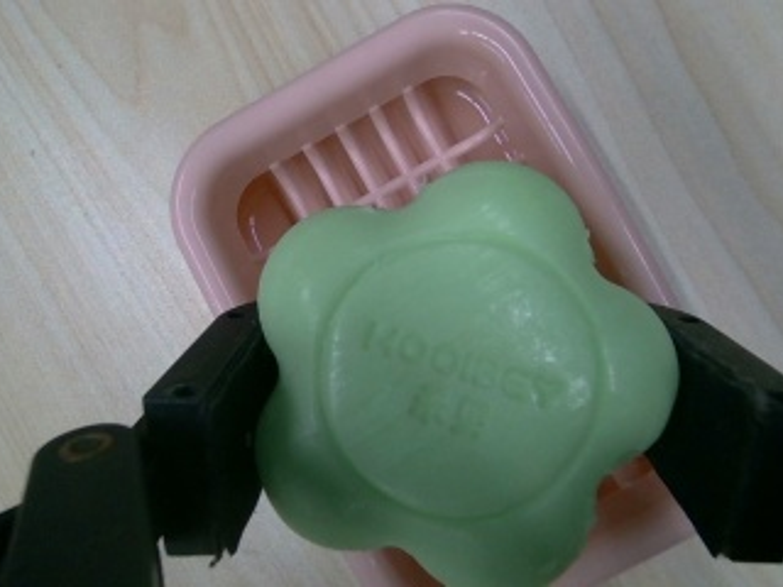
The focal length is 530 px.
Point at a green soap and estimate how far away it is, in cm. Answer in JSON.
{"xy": [478, 372], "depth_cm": 7.0}
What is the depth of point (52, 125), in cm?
14.8
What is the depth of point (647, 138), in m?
0.137
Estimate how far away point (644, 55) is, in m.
0.137
